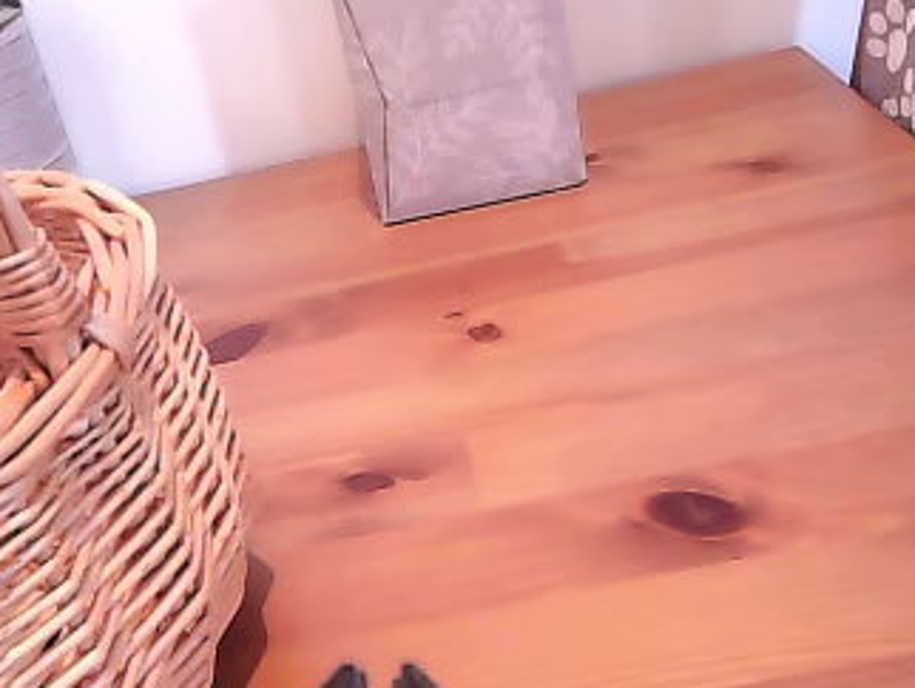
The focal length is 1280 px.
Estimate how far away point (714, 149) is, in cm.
60.2
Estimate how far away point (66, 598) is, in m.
0.266
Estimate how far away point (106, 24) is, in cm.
68.5
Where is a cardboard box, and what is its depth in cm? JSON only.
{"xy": [447, 4], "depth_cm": 55.0}
